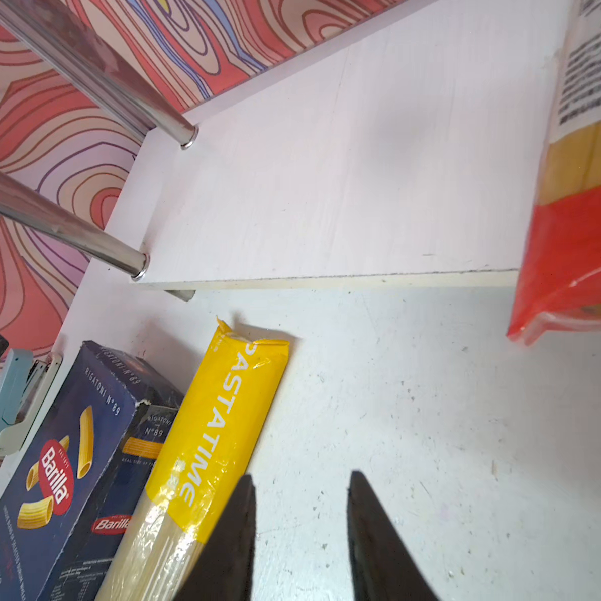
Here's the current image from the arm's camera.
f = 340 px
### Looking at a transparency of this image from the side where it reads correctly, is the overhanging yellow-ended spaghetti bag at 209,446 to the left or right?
Left

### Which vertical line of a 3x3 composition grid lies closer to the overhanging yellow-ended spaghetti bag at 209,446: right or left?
Left

